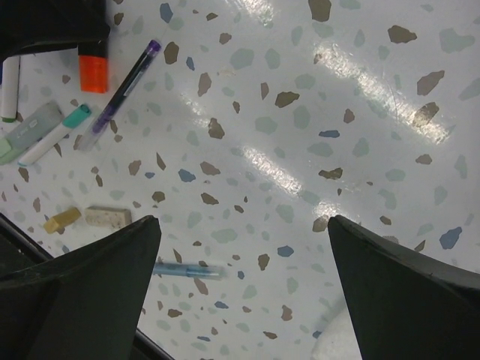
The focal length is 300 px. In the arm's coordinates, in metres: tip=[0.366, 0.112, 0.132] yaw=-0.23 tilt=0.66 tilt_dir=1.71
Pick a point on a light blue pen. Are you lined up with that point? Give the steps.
Light blue pen: pixel (184, 270)
Going straight down, the gripper lands at: (282, 170)
Gap right in the image ≈ -0.102 m
Gap up in the image ≈ -0.115 m
Image right, in the arm's axes = (cos(yaw), sin(yaw)) = (cos(-0.23), sin(-0.23)) = (0.974, -0.228)
Image up, in the arm's axes = (-sin(yaw), cos(yaw)) = (0.228, 0.974)
Move = gap right × image right + gap up × image up = -0.102 × (0.974, -0.228) + (-0.115) × (0.228, 0.974) = (-0.126, -0.089) m
Target = tip + move = (0.366, 0.112) + (-0.126, -0.089) = (0.240, 0.023) m
Distance to move = √((-0.126)² + (-0.089)²) = 0.154 m
Lined up (within 0.02 m)? 0.154 ≥ 0.02, so no
